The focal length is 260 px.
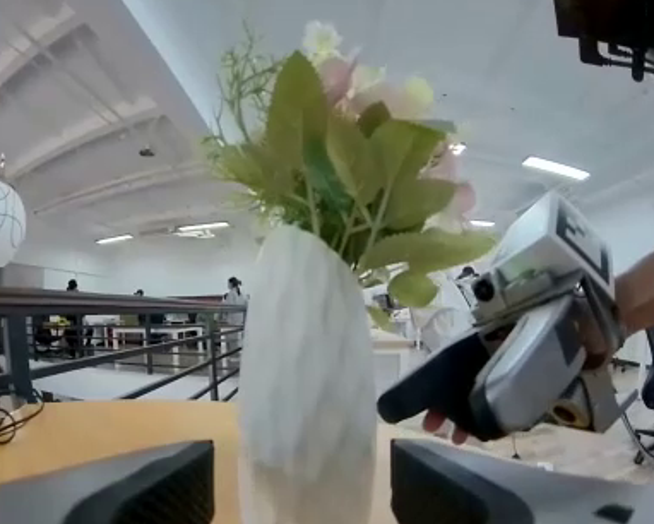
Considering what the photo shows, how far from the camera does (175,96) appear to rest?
4.061 feet

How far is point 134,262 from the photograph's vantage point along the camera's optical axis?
4739mm

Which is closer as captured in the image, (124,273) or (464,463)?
(464,463)

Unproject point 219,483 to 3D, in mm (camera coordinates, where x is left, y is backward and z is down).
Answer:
(103, -179, 212)

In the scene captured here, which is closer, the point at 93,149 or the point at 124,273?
the point at 93,149

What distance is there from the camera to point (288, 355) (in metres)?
0.086

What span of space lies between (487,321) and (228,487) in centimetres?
27.9

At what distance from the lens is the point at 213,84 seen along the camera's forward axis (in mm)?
1661

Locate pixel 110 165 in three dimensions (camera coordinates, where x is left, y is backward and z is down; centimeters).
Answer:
(336.1, -335.2, -173.2)

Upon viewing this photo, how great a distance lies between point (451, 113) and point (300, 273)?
413.3 centimetres

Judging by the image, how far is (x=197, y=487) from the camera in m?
0.054

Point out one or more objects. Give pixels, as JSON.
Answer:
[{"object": "ribbed white vase", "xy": [305, 413]}]

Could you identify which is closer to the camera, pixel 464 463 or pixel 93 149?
pixel 464 463

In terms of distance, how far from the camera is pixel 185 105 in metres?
1.317

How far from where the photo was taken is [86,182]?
139.22 inches

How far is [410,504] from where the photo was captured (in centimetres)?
6.0

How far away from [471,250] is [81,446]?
439 mm

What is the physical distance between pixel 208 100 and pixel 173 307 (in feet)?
4.524
